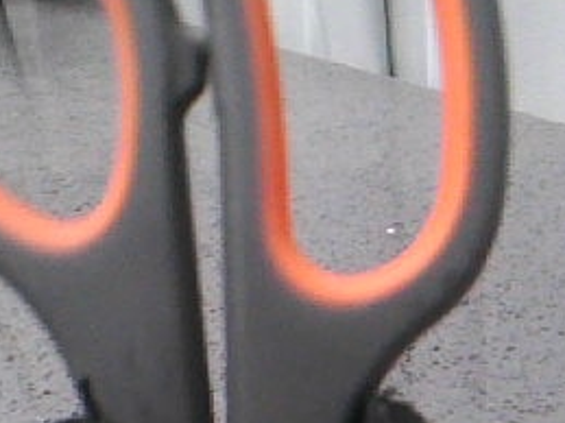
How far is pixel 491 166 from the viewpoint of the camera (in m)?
0.102

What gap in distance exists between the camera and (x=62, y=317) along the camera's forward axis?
99mm

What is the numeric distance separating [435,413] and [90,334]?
0.255 metres

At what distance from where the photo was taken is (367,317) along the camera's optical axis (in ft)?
0.329

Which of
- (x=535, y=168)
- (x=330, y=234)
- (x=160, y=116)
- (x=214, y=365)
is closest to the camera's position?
(x=160, y=116)

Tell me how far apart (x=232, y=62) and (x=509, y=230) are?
1.221 ft

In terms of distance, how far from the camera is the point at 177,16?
0.096 metres

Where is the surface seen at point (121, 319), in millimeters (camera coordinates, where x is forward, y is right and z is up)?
(99, -15, -10)

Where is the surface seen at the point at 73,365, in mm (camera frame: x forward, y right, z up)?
(100, -20, -14)

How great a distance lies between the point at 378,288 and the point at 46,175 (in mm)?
473

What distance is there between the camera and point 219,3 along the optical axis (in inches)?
3.80

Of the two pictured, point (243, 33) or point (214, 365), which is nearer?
point (243, 33)

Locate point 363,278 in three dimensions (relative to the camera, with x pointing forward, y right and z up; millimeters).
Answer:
(102, 8, -6)

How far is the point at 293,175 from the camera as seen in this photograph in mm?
527

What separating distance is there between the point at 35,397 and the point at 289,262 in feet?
0.928

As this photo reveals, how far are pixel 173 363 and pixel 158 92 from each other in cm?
2.5

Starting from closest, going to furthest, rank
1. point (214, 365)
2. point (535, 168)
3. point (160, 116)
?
1. point (160, 116)
2. point (214, 365)
3. point (535, 168)

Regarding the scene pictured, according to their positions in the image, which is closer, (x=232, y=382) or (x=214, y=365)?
(x=232, y=382)

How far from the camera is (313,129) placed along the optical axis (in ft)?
1.917

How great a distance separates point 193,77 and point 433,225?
0.090ft

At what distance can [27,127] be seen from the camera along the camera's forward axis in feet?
2.071

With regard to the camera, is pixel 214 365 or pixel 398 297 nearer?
pixel 398 297

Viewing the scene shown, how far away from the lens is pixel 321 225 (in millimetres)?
473
